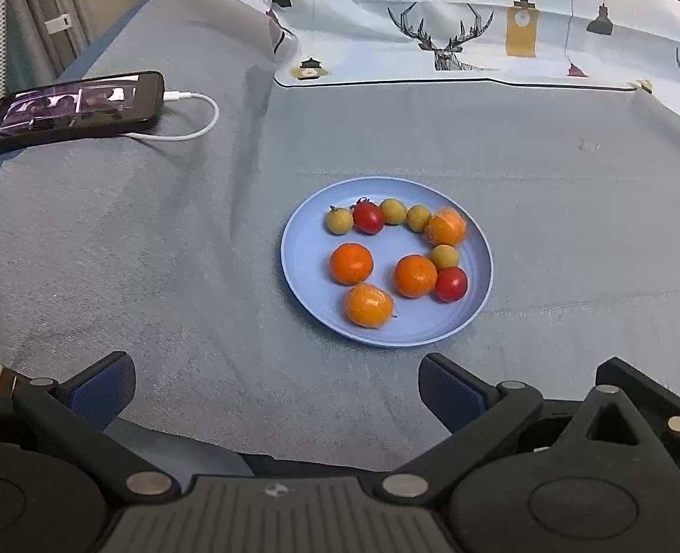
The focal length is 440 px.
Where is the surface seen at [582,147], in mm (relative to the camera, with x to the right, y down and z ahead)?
(359, -178, 545)

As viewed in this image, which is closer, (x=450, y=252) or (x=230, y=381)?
(x=230, y=381)

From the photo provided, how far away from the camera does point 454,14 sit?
2.080 feet

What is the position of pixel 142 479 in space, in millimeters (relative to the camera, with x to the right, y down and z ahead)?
(-30, 33, 59)

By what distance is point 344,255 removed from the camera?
0.383 metres

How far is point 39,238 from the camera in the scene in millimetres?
225

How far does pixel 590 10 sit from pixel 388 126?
1.607ft

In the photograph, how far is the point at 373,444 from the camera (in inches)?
12.65

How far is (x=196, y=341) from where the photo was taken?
282mm

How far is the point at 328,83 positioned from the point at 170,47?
0.291 meters

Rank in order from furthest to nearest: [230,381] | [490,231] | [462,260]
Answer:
[490,231], [462,260], [230,381]

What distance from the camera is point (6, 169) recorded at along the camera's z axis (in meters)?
0.239

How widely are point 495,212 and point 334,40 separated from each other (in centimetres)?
41.7

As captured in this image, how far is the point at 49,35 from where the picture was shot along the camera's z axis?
611 millimetres

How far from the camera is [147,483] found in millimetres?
58

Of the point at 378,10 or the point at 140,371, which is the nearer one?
the point at 140,371

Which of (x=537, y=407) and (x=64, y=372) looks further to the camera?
(x=64, y=372)

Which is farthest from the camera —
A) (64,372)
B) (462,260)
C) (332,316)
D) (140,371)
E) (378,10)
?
(378,10)

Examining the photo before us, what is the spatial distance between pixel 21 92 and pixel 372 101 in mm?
454

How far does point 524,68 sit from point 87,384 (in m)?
0.776

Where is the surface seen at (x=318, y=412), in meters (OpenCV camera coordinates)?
(-0.015, 0.106, 0.330)

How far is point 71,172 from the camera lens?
25.8 centimetres

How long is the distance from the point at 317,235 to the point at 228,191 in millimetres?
96
